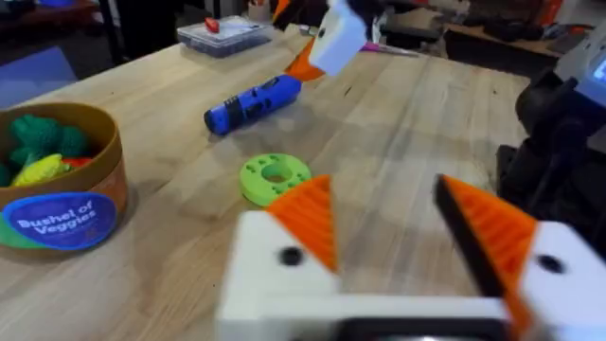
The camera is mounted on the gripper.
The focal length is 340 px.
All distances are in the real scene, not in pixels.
### Can you measure point (x=354, y=119) to point (x=414, y=111)? Reply in plain English.
As the crow flies, point (x=354, y=119) to point (x=414, y=111) is 12.8 cm.

### How far away does point (x=414, y=111) sit from the point where this was shot? Reply in plain English.
Seen from the camera, point (x=414, y=111) lies at a depth of 63.5 cm.

### Which has more distance from the camera: point (x=144, y=313) or point (x=103, y=28)? Reply in plain English.
Of point (x=103, y=28) and point (x=144, y=313), the one farther from the camera is point (x=103, y=28).

### Of point (x=400, y=94) and point (x=87, y=135), which one is farther from the camera? Reply in plain English.
Ranking point (x=87, y=135) and point (x=400, y=94) by depth, the farther comes out as point (x=400, y=94).

### Say whether point (x=196, y=56) is located less than 36 cm from the camera that shot this.
nope

### what depth is point (x=354, y=119) at
Reply in plain English.
Point (x=354, y=119) has a depth from the camera of 58.8 cm.

